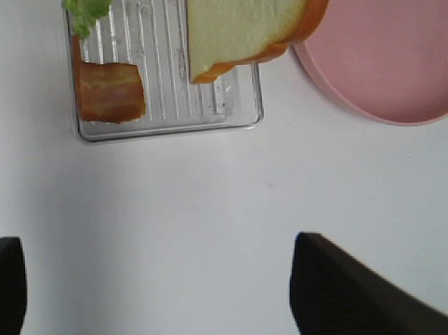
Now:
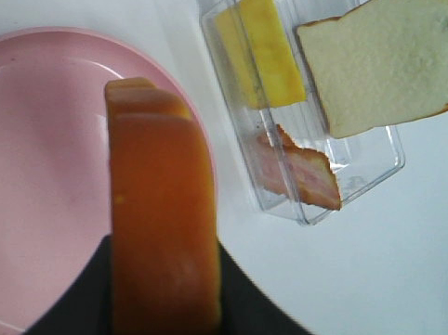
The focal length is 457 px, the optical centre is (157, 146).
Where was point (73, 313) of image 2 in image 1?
on the gripper
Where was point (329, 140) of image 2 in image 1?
out of view
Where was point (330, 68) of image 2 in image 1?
out of view
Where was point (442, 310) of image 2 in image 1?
out of view
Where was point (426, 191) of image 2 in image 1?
out of view
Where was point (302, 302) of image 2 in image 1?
out of view
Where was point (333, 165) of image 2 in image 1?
out of view
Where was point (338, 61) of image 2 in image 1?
out of view
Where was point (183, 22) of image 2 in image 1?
out of view
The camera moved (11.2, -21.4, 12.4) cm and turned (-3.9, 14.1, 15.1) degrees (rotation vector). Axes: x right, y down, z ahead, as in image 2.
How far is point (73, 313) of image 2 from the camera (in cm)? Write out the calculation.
Match in image 1: it moves with the camera, so can't triangulate
Estimated depth: about 8.1 cm
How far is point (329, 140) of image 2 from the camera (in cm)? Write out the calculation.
Match in image 1: out of view, so can't triangulate
Estimated depth: about 43.2 cm
